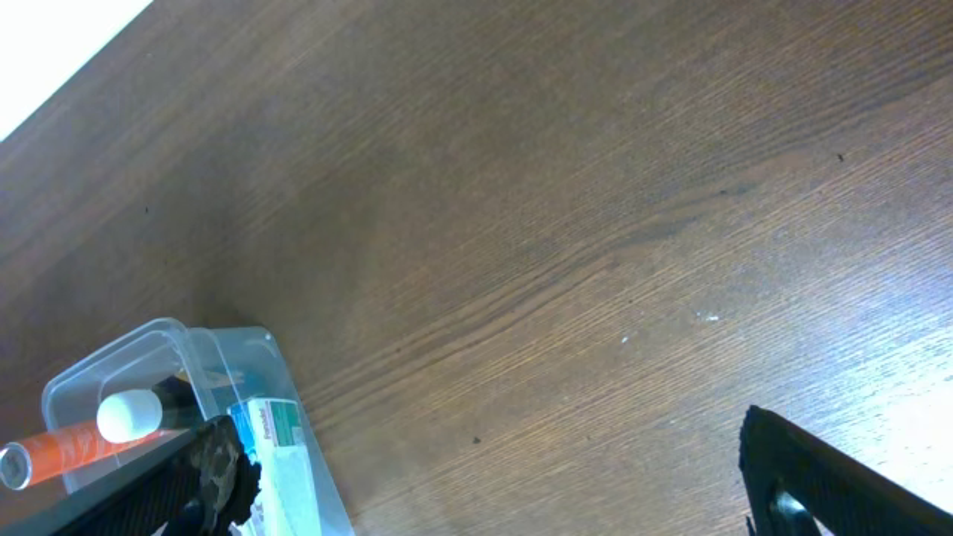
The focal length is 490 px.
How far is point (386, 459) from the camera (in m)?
0.37
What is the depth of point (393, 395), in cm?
36.8
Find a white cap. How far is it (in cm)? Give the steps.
Pixel: (130, 408)
Opposite edges: (129, 390), (129, 441)
Apparent size = 441 - 390 = 51 px
True size ≈ 3.0 cm
Distance from the camera = focal length × true size / apparent size = 490 × 3.0 / 51 = 28.8 cm
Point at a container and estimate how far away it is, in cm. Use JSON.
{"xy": [230, 362], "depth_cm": 33.5}
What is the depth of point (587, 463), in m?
0.33
